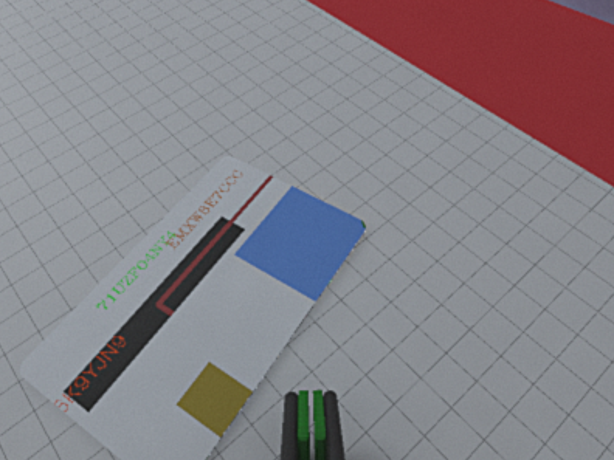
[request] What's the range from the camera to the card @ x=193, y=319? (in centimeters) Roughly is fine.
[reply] 13 cm, roughly.
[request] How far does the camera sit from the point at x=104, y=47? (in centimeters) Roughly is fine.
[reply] 20 cm or so.
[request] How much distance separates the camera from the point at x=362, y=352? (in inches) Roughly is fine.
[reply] Around 5 in.
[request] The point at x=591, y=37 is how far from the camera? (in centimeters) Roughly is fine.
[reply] It's about 19 cm away.
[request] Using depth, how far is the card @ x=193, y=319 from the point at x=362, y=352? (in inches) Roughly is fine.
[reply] Best guess: 2 in.
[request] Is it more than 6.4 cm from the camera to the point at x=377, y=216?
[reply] yes
